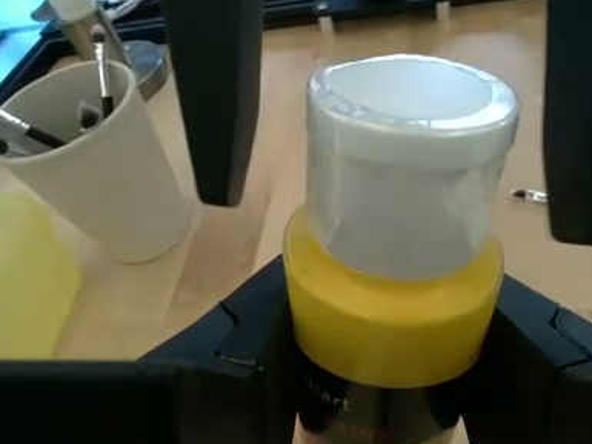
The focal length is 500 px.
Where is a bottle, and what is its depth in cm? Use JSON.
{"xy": [392, 249], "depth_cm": 6.4}
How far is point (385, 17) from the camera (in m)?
0.47
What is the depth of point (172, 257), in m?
0.32
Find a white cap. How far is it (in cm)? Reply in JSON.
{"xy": [414, 114], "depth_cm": 5.8}
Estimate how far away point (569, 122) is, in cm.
7.0
